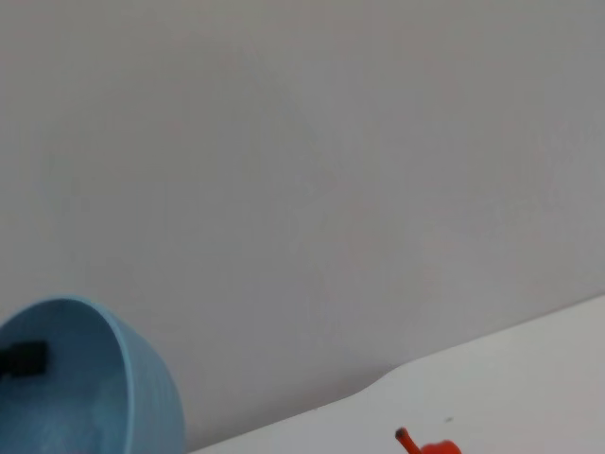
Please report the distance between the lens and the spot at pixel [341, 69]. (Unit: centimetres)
around 43.2 centimetres

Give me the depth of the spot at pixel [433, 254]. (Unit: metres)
around 0.479 metres

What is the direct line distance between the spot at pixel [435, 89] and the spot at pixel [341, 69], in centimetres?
around 7.1 centimetres

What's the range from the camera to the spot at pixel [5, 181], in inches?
around 20.4 inches

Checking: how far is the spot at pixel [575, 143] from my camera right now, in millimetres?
around 433 millimetres

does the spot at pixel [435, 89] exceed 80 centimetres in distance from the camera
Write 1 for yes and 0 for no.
0

